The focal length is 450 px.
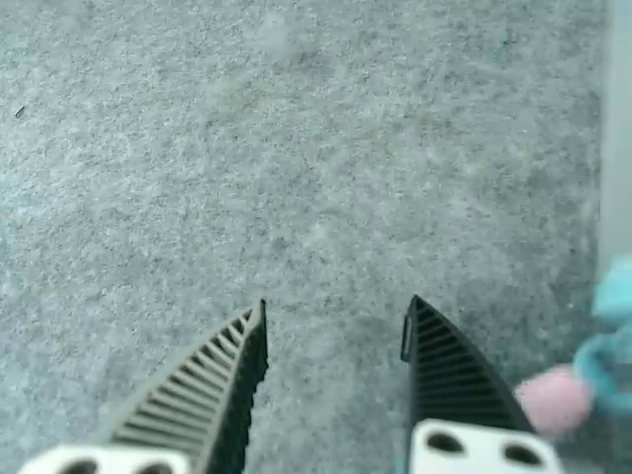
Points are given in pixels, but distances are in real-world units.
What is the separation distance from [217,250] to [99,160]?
7.6 cm

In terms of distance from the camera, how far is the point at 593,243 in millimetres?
150

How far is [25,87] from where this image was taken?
22.9 cm

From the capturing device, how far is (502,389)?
84 millimetres

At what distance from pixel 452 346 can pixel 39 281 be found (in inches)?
6.62

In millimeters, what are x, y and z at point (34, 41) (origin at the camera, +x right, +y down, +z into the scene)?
(-145, -103, 236)

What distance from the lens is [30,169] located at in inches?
8.26

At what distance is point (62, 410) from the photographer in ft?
0.55

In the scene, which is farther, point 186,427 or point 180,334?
point 180,334

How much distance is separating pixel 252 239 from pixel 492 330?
0.298 ft

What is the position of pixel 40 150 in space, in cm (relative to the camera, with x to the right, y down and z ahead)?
(-12.7, -4.1, 21.2)

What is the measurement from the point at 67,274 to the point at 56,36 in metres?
0.13

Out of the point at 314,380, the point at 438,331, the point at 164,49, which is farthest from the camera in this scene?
the point at 164,49

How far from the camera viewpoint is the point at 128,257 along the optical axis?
0.595 ft

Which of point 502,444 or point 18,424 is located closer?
point 502,444

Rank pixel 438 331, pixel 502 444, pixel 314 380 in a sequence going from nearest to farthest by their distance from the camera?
1. pixel 502 444
2. pixel 438 331
3. pixel 314 380

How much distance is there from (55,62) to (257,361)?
203 millimetres

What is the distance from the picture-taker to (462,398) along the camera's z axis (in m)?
0.08

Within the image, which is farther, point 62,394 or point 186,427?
point 62,394

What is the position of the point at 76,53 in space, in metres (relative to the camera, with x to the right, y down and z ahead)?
(-0.118, -0.093, 0.228)

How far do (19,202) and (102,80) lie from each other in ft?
0.23

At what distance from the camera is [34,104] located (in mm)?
224

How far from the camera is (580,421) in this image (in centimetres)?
12.6
